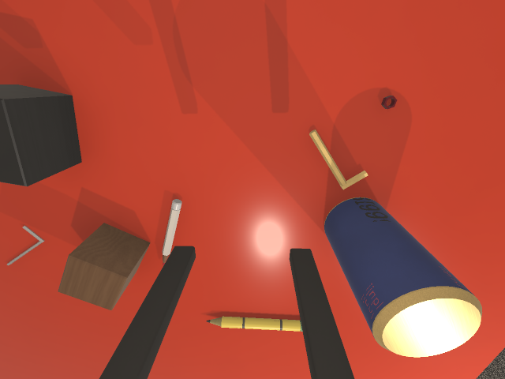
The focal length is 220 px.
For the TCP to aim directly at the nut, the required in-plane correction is 12.6 centimeters to the right and 9.0 centimeters up.
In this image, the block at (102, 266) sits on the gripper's left.
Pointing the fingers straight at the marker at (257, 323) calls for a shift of 1.1 centimeters to the right and 19.6 centimeters down.
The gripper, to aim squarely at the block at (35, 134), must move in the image up.
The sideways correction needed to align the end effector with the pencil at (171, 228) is 8.5 centimeters to the left.
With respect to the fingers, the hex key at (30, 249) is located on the left.
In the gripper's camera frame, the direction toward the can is down.
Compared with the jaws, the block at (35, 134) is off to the left.
